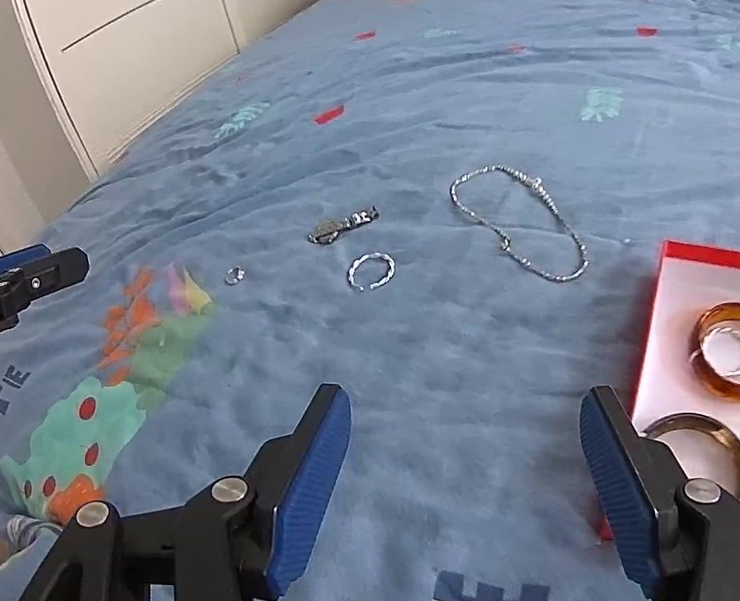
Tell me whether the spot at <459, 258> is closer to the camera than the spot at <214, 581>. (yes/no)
no
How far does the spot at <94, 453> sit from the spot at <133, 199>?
approximately 42.0cm
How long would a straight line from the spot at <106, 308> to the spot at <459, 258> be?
approximately 38.7cm
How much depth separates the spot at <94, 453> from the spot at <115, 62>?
approximately 75.6cm
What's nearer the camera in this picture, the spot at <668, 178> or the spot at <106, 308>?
the spot at <668, 178>
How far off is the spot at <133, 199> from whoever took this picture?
approximately 66.2cm
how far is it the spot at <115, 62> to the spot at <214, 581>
approximately 144.5cm
